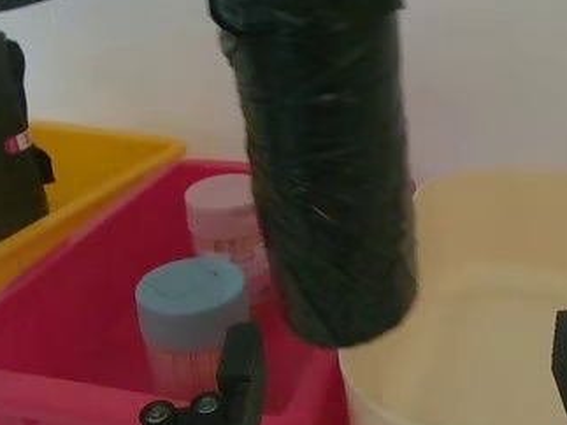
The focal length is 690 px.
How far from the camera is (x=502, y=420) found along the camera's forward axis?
349 millimetres

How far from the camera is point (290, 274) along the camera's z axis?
0.642ft

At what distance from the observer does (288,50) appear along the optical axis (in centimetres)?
15.8

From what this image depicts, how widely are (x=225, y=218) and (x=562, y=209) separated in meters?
0.214

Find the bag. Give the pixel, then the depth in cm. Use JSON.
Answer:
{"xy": [322, 155], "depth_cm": 17.2}

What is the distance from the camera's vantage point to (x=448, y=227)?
44.3cm

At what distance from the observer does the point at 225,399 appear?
0.515 ft

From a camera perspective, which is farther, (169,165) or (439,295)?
(169,165)

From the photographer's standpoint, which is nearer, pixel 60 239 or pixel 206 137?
pixel 60 239

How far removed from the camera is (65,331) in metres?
0.399

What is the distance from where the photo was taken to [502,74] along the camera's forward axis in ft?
1.528

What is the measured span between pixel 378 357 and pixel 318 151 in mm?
213

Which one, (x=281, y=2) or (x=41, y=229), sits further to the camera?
(x=41, y=229)

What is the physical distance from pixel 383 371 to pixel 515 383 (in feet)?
0.248

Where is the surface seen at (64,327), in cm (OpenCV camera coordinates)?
(-11.8, 6.2, 39.7)

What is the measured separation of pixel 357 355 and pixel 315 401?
0.155ft

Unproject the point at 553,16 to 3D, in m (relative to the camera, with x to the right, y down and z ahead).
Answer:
(0.178, -0.130, 0.433)

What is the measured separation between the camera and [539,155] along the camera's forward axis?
47.8cm
